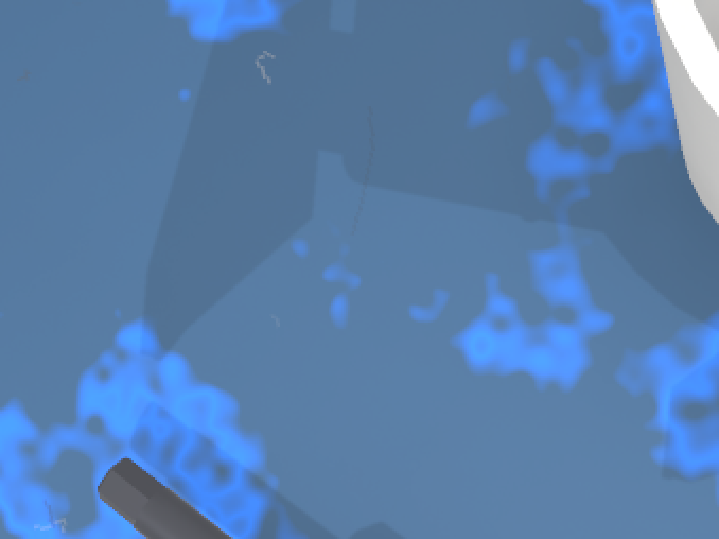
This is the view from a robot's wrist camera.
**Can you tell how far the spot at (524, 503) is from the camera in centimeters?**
approximately 20.5 cm

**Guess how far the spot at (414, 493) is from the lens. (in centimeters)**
approximately 20.9 cm

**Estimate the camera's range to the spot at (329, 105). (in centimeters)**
approximately 21.9 cm

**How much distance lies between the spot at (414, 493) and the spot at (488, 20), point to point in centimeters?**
approximately 9.1 cm

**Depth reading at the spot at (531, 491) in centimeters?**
approximately 20.5 cm

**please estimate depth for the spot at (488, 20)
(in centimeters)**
approximately 21.4 cm

